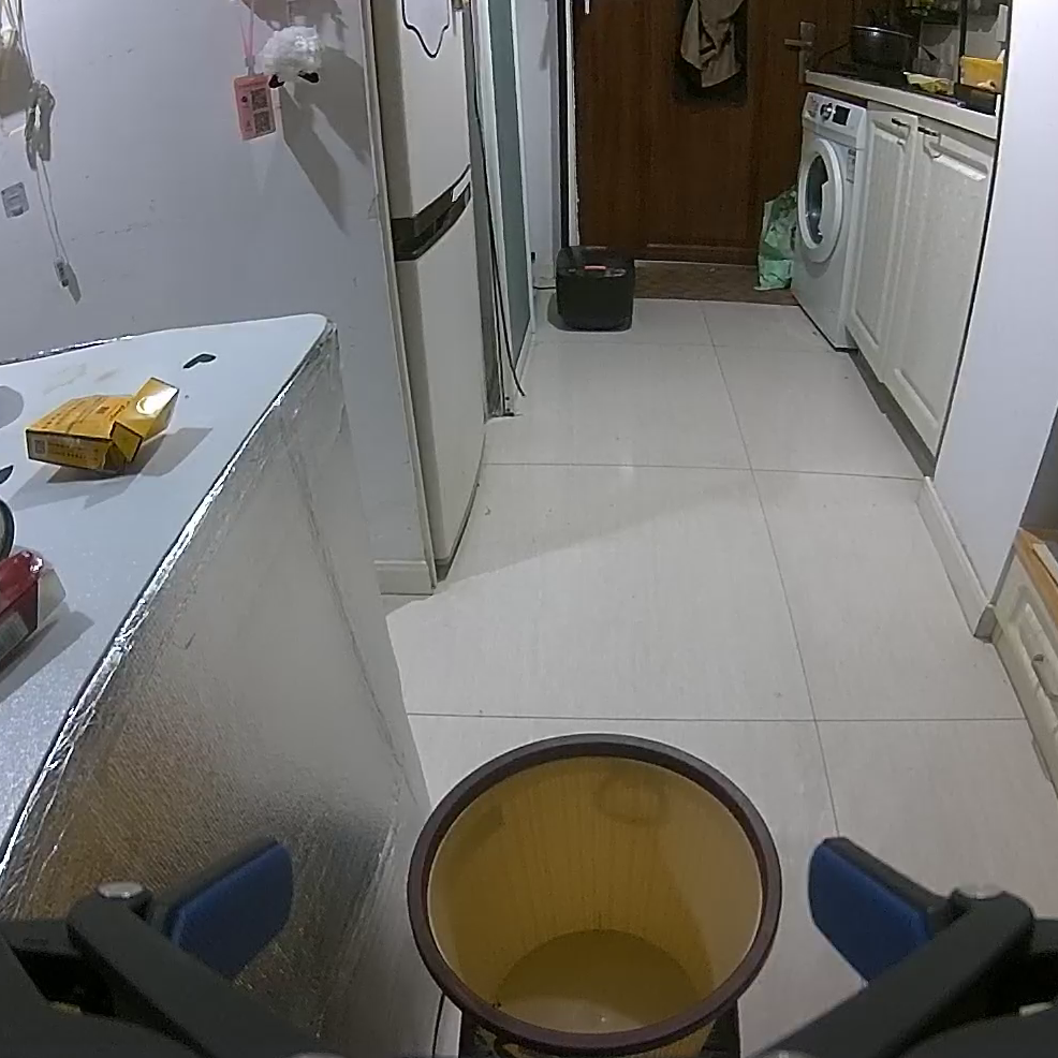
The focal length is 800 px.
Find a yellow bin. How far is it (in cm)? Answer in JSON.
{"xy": [594, 880], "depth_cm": 68.8}
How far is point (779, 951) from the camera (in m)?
0.99
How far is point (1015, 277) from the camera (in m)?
1.15
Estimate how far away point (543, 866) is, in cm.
66.3
